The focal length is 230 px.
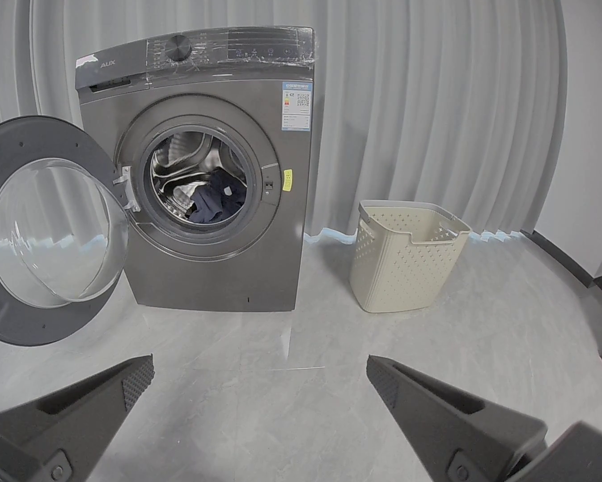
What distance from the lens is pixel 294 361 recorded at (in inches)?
25.56

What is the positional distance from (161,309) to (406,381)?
2.908 ft

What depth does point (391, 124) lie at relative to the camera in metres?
1.082

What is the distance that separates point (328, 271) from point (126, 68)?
1.018 metres

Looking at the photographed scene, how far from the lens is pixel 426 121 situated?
1.089 m

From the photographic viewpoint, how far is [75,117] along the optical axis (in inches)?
27.59

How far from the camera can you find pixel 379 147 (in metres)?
1.131

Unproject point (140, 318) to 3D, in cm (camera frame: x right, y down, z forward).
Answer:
(-56.6, 28.7, 67.8)

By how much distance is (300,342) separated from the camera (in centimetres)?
71.5

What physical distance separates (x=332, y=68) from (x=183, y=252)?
38.46 inches

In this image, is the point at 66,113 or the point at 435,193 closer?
the point at 66,113

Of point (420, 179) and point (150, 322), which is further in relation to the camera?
point (420, 179)

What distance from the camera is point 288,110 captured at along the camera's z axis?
48.3cm

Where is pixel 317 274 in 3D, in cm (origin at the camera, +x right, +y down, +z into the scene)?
(7.4, 14.7, 103.1)

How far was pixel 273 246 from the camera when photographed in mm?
656

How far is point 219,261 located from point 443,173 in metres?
1.329

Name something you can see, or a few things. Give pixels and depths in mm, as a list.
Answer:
- machine (209, 167): 751 mm
- laundry basket (406, 255): 720 mm

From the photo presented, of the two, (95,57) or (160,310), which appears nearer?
(95,57)
